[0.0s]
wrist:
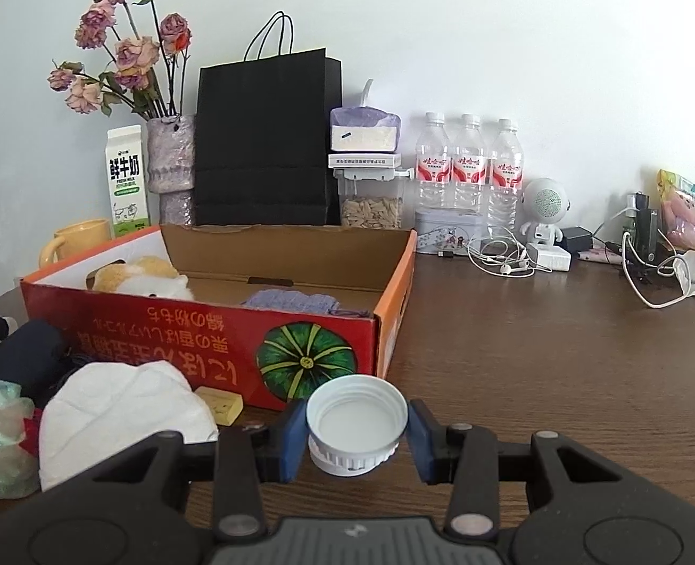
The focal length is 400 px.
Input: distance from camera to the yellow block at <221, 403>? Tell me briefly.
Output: About 226 millimetres.
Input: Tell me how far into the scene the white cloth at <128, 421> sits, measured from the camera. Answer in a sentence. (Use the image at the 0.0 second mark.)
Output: I'd estimate 162 millimetres.
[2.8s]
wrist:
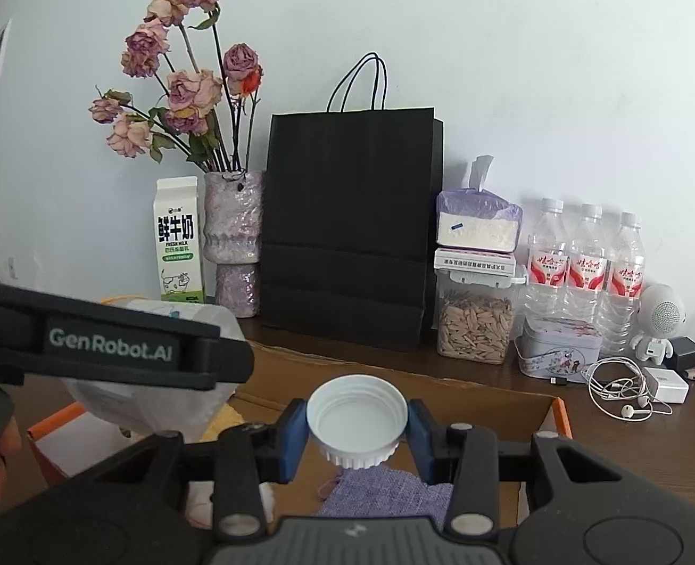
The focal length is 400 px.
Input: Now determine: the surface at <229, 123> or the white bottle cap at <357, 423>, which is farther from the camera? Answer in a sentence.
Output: I think the surface at <229, 123>.
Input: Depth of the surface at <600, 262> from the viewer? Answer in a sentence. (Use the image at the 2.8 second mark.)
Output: The surface at <600, 262> sits about 482 millimetres away.
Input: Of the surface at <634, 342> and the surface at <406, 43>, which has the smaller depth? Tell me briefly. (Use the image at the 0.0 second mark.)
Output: The surface at <634, 342>, I think.
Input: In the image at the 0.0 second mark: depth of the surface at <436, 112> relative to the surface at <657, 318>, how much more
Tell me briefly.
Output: Approximately 261 millimetres.
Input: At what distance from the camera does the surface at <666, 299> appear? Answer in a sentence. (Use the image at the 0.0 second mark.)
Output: It's about 434 millimetres away.
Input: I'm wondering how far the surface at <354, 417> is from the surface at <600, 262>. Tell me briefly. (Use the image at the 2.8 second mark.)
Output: ~510 millimetres
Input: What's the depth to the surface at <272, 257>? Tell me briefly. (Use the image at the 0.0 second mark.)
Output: 453 millimetres from the camera.
